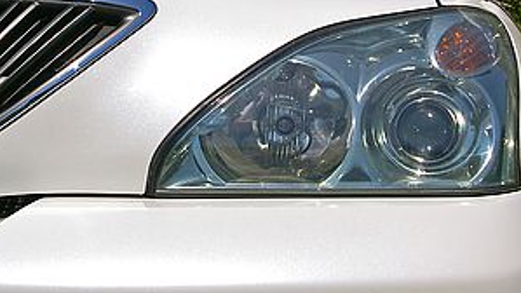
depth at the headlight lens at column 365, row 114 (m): 2.65
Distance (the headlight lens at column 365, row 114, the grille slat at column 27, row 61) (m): 0.48
